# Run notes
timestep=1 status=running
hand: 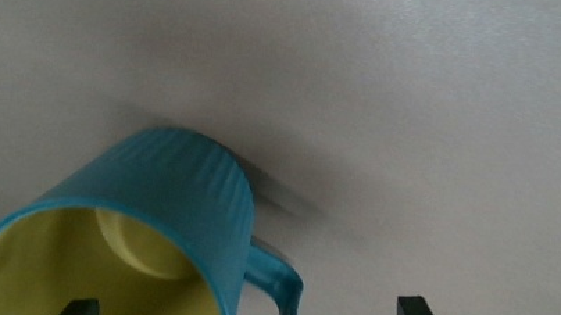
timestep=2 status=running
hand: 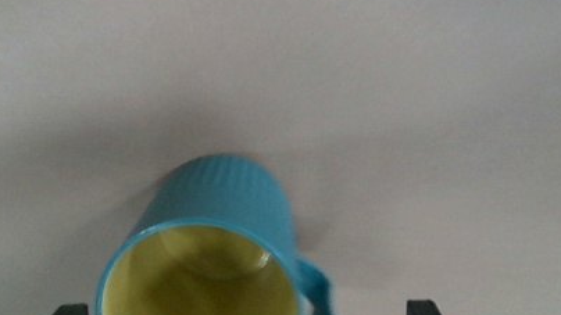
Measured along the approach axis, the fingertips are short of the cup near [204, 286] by 4.2 inches.
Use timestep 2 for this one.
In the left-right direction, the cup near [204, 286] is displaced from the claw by 1.1 inches to the left.
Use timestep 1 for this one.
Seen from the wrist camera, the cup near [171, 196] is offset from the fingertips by 1.0 inches to the left.
